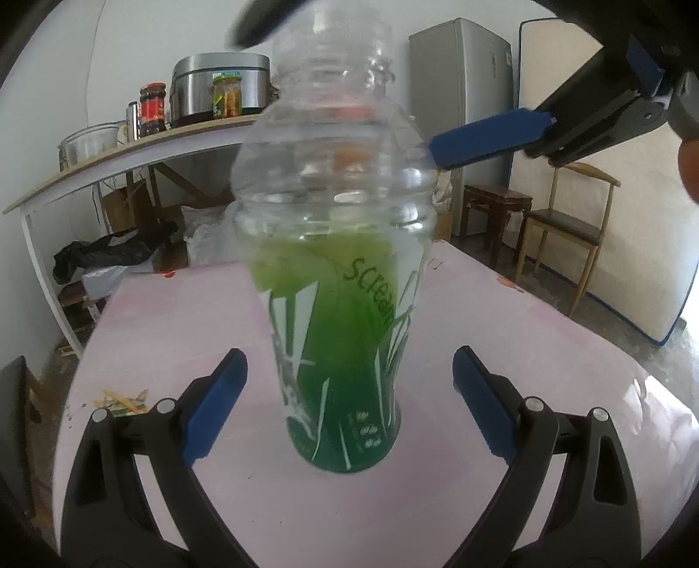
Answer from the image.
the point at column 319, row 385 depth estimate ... 86 mm.
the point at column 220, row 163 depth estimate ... 1427 mm.
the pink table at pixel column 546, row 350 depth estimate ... 214 mm.
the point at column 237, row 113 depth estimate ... 434 mm.
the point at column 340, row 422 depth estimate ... 98 mm.
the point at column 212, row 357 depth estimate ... 221 mm.
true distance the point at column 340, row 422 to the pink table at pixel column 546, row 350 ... 235 mm.
